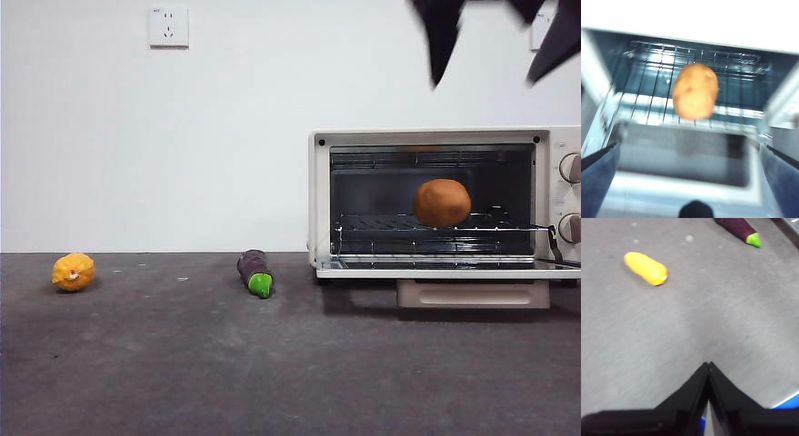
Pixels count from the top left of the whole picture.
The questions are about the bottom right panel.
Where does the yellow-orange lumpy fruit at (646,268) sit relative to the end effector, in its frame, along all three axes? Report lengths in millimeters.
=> left by 137, up by 33, forward by 366
